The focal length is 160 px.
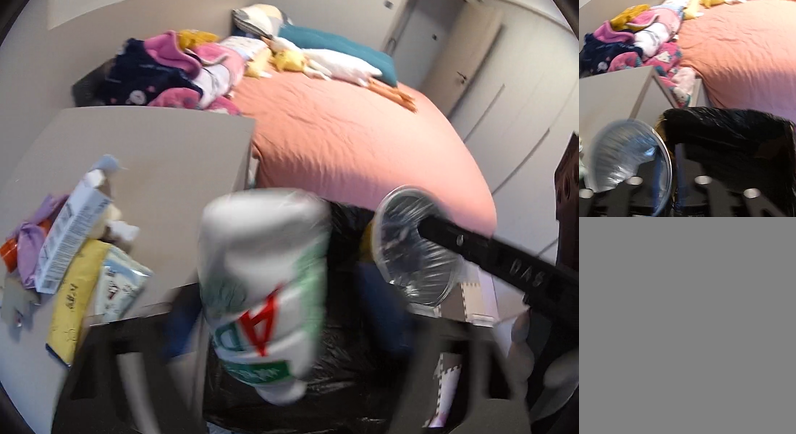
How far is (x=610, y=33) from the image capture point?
1.712 ft

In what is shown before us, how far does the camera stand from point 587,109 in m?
0.372

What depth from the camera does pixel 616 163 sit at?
12.9 cm

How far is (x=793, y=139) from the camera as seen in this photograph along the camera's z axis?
0.251 metres

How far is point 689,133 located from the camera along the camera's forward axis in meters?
0.434

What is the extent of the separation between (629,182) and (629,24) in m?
0.809

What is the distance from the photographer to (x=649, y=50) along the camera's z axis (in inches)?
27.19

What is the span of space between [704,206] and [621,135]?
0.309 feet

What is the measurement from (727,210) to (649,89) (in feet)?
1.110

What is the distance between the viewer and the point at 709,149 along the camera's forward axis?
1.567 ft

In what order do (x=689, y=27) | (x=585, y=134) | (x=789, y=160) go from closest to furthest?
(x=789, y=160), (x=585, y=134), (x=689, y=27)

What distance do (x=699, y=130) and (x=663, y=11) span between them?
0.785 meters

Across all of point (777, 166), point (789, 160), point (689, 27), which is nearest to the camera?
point (789, 160)

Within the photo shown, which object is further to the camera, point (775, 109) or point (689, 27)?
point (689, 27)

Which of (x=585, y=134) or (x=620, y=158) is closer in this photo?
(x=620, y=158)

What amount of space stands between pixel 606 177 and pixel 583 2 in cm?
91.0

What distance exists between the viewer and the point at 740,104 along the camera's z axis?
82.2cm

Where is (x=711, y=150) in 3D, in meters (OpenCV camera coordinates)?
(0.077, 0.129, 0.478)

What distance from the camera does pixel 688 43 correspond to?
0.876 meters

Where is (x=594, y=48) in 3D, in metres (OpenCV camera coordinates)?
(-0.390, -0.258, 0.553)

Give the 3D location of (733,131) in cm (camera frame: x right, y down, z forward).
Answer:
(10.8, 5.4, 36.0)

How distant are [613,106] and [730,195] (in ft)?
1.092

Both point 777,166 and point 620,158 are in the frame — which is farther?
point 777,166
